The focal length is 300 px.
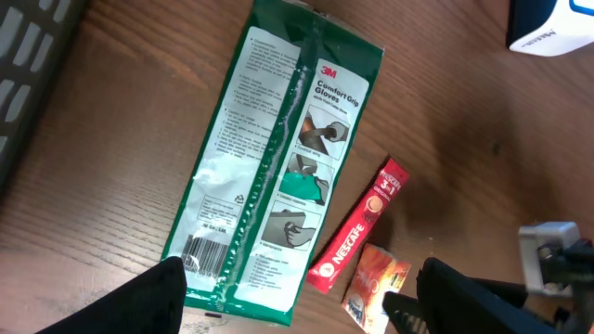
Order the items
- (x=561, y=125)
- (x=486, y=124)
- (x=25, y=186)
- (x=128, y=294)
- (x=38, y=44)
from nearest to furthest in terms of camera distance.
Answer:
(x=128, y=294) → (x=38, y=44) → (x=25, y=186) → (x=486, y=124) → (x=561, y=125)

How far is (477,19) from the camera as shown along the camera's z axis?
353mm

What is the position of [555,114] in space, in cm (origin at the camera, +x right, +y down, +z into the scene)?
(34.1, -7.1, 39.7)

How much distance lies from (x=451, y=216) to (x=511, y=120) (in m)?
0.147

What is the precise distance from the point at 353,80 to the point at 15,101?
0.859 feet

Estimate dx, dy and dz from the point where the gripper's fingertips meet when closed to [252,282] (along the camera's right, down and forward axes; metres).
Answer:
(-0.042, 0.073, 0.184)

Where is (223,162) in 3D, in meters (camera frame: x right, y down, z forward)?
(-0.068, -0.004, 0.271)

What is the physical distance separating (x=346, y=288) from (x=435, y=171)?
167 millimetres

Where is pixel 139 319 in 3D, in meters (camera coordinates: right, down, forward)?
(-0.039, 0.037, 0.073)

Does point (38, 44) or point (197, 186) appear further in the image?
point (197, 186)

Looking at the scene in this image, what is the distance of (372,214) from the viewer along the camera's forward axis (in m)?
0.318

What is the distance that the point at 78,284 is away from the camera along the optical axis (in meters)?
0.255

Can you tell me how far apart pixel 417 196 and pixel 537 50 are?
0.767 feet

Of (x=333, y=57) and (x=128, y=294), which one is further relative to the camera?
(x=333, y=57)

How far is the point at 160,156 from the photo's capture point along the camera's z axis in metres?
0.266

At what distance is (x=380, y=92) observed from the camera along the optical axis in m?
0.323

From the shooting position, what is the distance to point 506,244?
387mm

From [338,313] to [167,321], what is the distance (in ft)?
0.906

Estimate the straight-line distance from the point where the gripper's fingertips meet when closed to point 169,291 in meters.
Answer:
0.038

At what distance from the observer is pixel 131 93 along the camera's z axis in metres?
0.257

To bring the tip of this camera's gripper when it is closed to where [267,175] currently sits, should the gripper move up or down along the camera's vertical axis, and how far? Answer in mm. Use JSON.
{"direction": "up", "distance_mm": 26}

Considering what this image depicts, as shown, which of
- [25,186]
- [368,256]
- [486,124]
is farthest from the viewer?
[486,124]

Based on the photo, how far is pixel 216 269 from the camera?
0.888 ft

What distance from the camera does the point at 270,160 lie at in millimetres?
279

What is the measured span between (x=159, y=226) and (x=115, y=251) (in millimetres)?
41

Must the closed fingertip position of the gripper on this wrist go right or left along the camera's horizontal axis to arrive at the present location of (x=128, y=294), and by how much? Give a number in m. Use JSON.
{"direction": "left", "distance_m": 0.039}
